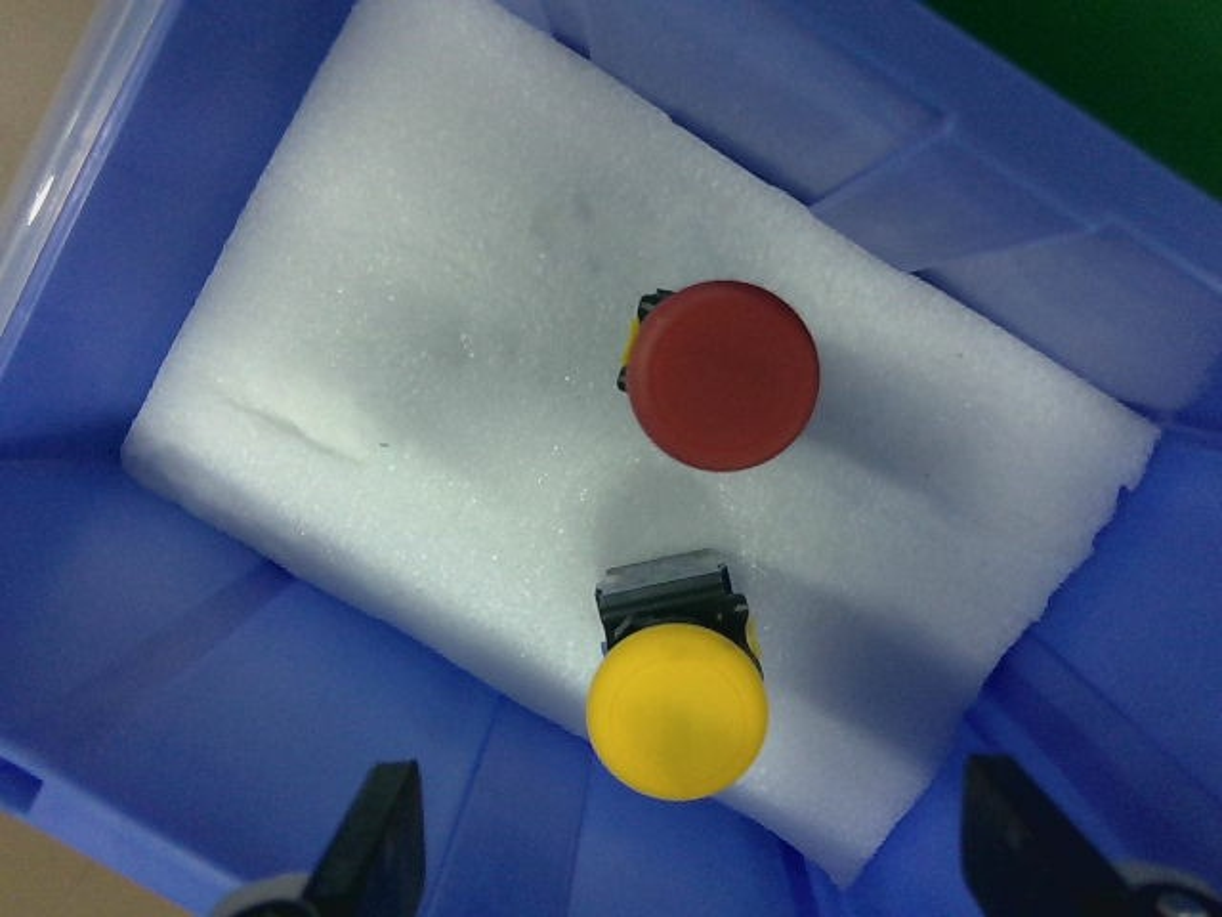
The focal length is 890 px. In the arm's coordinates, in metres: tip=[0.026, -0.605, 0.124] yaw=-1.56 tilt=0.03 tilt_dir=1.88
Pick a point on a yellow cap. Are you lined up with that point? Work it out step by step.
Yellow cap: pixel (676, 707)
Spot straight below the gripper: (680, 721)
Gap right in the picture ≈ -0.001 m
Gap up in the picture ≈ 0.003 m
Picture right, in the arm's axes = (cos(yaw), sin(yaw)) = (cos(-1.56), sin(-1.56)) = (0.011, -1.000)
Picture up, in the arm's axes = (-sin(yaw), cos(yaw)) = (1.000, 0.011)
Move = gap right × picture right + gap up × picture up = -0.001 × (0.011, -1.000) + 0.003 × (1.000, 0.011) = (0.003, 0.001) m
Target = tip + move = (0.026, -0.605) + (0.003, 0.001) = (0.029, -0.604) m
Length of the move = √(0.003² + 0.001²) = 0.003 m
Lined up (within 0.02 m)? 0.003 < 0.02, so yes
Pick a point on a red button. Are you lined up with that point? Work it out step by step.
Red button: pixel (722, 363)
Spot straight below the gripper: (680, 721)
Gap right in the picture ≈ 0.009 m
Gap up in the picture ≈ 0.075 m
Picture right, in the arm's axes = (cos(yaw), sin(yaw)) = (cos(-1.56), sin(-1.56)) = (0.011, -1.000)
Picture up, in the arm's axes = (-sin(yaw), cos(yaw)) = (1.000, 0.011)
Move = gap right × picture right + gap up × picture up = 0.009 × (0.011, -1.000) + 0.075 × (1.000, 0.011) = (0.075, -0.008) m
Target = tip + move = (0.026, -0.605) + (0.075, -0.008) = (0.101, -0.613) m
Length of the move = √(0.075² + (-0.008)²) = 0.075 m
Lined up (within 0.02 m)? 0.075 ≥ 0.02, so no
